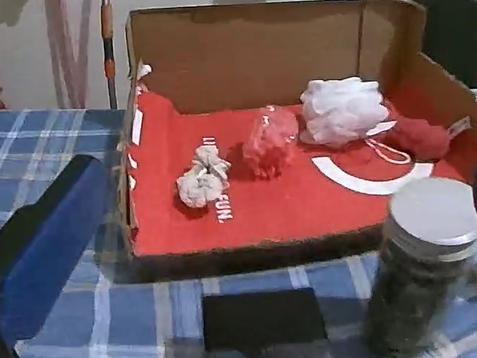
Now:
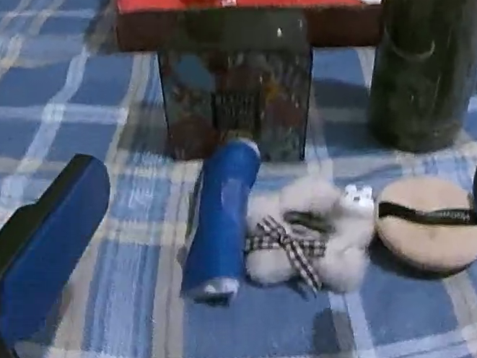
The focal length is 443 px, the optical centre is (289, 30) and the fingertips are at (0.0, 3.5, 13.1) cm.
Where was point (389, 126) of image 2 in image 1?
[381, 342]
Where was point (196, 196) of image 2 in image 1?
out of view
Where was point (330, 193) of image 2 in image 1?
out of view
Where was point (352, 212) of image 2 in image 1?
out of view
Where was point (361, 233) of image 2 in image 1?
out of view
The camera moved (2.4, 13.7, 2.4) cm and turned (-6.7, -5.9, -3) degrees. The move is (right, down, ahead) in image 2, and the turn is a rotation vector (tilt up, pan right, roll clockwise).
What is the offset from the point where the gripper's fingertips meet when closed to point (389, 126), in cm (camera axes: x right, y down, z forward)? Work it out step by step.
In image 1: (381, 342)
Lens distortion: too large to triangulate
Estimated depth: about 23.2 cm
Right of the camera: about 5.4 cm
Down from the camera: about 5.2 cm
From the fingertips = (right, down, depth) - fingertips = (5.4, 5.2, 23.2) - (0.0, 3.5, 13.1) = (5.4, 1.7, 10.1) cm
Would the fingertips close on that exact spot? no
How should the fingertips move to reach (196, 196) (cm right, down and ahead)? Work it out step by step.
In image 1: out of view, so can't triangulate
Estimated depth: about 19.3 cm
Right of the camera: about -4.4 cm
Down from the camera: about 7.7 cm
From the fingertips = (right, down, depth) - fingertips = (-4.4, 7.7, 19.3) - (0.0, 3.5, 13.1) = (-4.4, 4.2, 6.2) cm
Would the fingertips close on that exact spot? no
